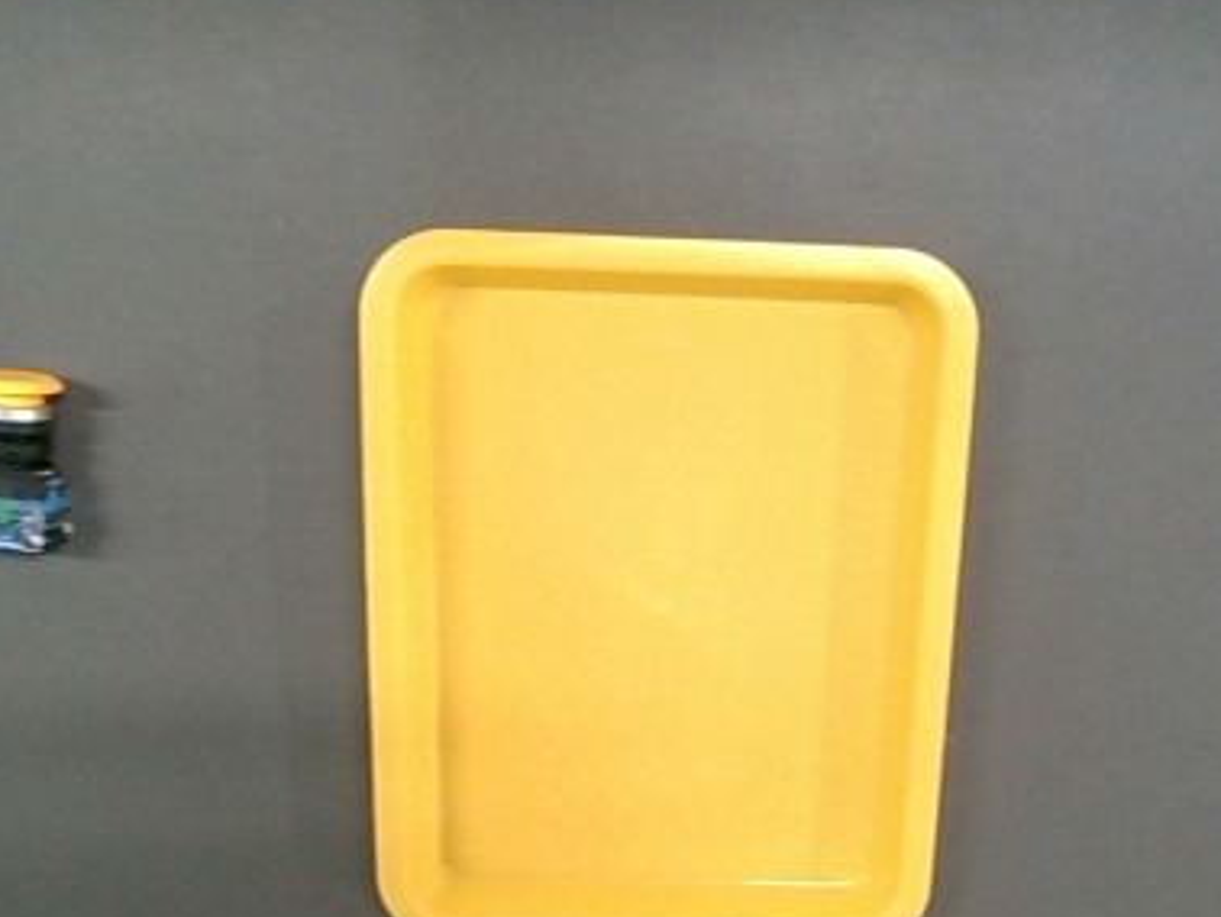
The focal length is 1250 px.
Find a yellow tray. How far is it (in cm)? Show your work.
Pixel: (667, 463)
Opposite edges: (371, 584), (952, 608)
Size in pixels = √((952 − 371)² + (608 − 584)²) = 581 px
True size ≈ 26.3 cm
Distance = focal length × true size ÷ size in pixels = 1250 × 26.3 ÷ 581 = 56.6 cm
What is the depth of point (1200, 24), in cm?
53.8
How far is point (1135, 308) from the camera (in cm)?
56.7
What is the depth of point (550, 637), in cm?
59.7
